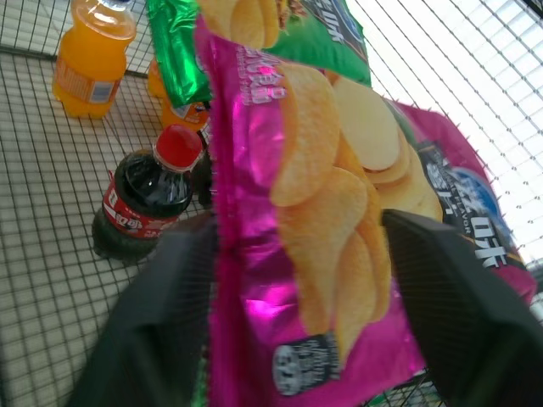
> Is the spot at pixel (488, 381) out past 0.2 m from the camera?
no
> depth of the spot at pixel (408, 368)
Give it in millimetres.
About 111 mm.
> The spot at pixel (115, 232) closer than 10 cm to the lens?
no
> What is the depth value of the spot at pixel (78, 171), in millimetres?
Somewhere near 348 mm.
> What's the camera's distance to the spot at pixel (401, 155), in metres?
Maybe 0.147 m.
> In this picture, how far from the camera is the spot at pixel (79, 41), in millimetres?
309 mm from the camera.
